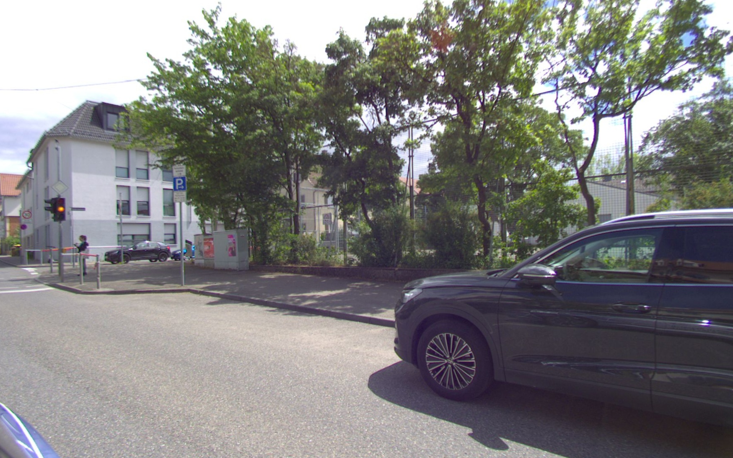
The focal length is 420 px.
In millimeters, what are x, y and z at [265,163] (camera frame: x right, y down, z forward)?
(-3468, -2194, 14350)

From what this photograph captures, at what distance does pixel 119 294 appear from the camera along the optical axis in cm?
1133

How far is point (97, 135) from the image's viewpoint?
3063 cm

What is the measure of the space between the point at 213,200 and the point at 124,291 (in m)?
7.38

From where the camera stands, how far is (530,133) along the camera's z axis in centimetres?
950

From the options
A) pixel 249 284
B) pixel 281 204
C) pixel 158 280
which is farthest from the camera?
pixel 281 204

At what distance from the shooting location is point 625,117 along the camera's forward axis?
938cm

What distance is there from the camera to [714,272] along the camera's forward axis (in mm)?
3536

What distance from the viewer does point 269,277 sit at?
14369mm

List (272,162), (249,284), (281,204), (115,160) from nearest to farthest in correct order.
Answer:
1. (249,284)
2. (281,204)
3. (272,162)
4. (115,160)

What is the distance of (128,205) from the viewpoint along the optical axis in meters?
32.3

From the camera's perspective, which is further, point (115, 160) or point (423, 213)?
point (115, 160)

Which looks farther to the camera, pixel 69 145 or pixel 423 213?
pixel 69 145

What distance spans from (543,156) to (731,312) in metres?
8.47

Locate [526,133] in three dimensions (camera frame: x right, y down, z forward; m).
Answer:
(3.70, -2.17, 9.77)

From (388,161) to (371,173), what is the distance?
596 millimetres

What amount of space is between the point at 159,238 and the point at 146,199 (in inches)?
127

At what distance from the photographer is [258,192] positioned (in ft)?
49.1

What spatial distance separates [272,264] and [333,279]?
3720 millimetres

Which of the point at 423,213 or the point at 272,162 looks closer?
the point at 423,213

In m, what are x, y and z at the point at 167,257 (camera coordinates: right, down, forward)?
(-14.54, 2.02, 30.23)

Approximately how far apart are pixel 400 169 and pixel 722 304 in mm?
10344

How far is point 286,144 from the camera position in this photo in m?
15.8
